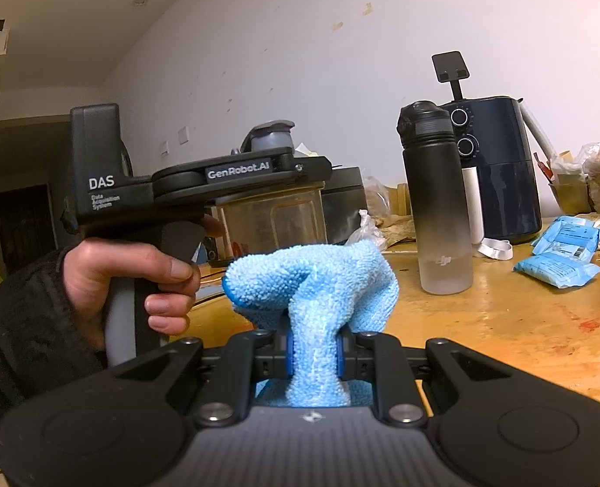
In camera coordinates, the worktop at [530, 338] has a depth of 9 in.
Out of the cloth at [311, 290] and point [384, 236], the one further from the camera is point [384, 236].
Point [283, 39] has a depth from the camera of 48 in.
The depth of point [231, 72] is 56 in.
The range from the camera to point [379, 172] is 44 in.
